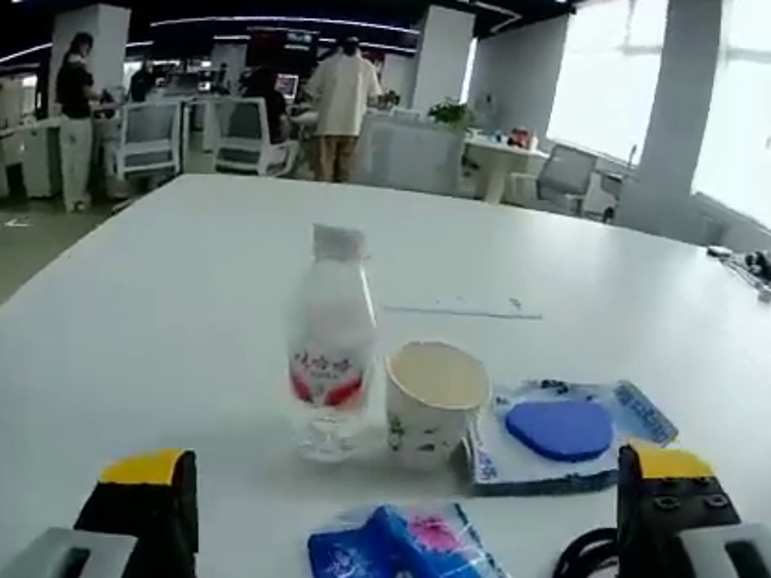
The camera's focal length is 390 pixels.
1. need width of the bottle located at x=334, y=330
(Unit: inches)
1.9
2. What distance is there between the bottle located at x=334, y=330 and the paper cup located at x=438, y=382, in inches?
3.6
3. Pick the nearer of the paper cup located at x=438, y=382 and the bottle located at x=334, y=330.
bottle
